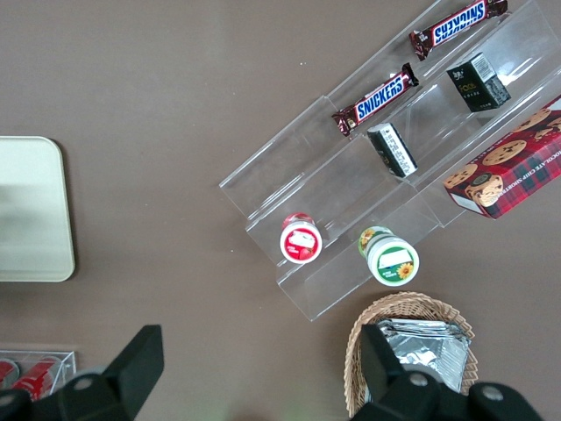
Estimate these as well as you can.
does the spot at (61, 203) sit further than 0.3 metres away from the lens Yes.
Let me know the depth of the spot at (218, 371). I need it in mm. 653 millimetres or so.
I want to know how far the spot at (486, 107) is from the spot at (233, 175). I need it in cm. 37.2 centimetres or so.
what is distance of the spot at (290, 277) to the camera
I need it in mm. Its depth is about 565 millimetres.
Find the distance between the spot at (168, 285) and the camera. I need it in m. Close to 0.620 metres.
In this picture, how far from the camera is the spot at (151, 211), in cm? Around 59.2 centimetres.
